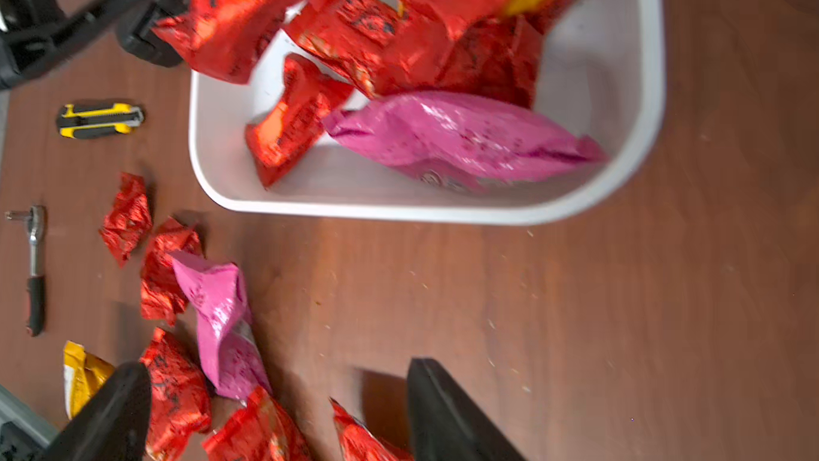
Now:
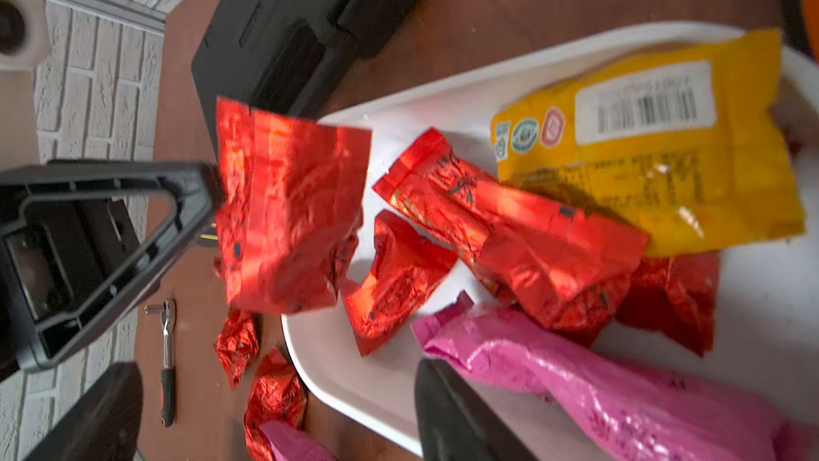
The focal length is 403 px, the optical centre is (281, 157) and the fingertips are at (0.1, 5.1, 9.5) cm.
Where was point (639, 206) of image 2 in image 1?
out of view
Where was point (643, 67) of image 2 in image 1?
out of view
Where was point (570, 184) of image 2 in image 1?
out of view
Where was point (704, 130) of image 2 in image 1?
out of view
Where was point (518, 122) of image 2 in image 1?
out of view
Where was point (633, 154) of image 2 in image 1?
out of view
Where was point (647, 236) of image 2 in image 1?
out of view
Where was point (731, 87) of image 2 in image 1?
out of view
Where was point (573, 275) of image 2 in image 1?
[462, 17]
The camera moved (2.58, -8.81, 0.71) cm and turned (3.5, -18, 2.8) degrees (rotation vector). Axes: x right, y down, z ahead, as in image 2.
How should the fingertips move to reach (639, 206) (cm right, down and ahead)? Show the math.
Same point in image 1: out of view, so can't triangulate
Depth ≈ 12.5 cm
Right of the camera ≈ 11.2 cm
Down from the camera ≈ 1.4 cm
From the fingertips = (right, down, depth) - fingertips = (11.2, 1.4, 12.5) - (0.1, 5.1, 9.5) = (11.1, -3.7, 3.0) cm
Between the fingers? no
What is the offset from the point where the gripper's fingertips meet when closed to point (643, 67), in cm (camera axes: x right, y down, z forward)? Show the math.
Same point in image 1: out of view, so can't triangulate
Depth ≈ 12.8 cm
Right of the camera ≈ 11.6 cm
Down from the camera ≈ -2.7 cm
From the fingertips = (right, down, depth) - fingertips = (11.6, -2.7, 12.8) - (0.1, 5.1, 9.5) = (11.5, -7.8, 3.3) cm
Between the fingers? no
